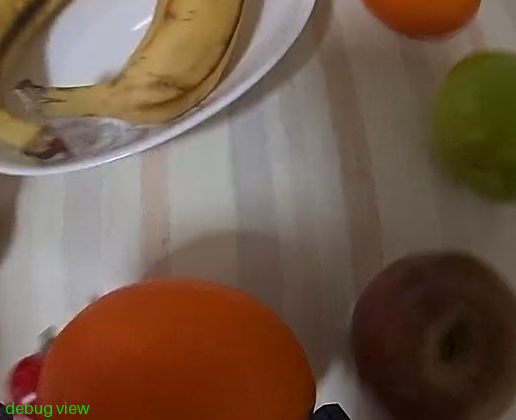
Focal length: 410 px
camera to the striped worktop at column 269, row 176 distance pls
16.4 centimetres

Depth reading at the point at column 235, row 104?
17.4 centimetres

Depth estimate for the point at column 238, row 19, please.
15.6 centimetres

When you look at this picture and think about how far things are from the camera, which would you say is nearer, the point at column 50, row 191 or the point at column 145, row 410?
the point at column 145, row 410

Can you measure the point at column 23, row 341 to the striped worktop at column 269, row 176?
12.3 centimetres

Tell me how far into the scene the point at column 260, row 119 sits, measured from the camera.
17.2 centimetres

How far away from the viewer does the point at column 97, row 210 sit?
16.2 centimetres

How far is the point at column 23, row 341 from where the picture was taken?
14.6 centimetres

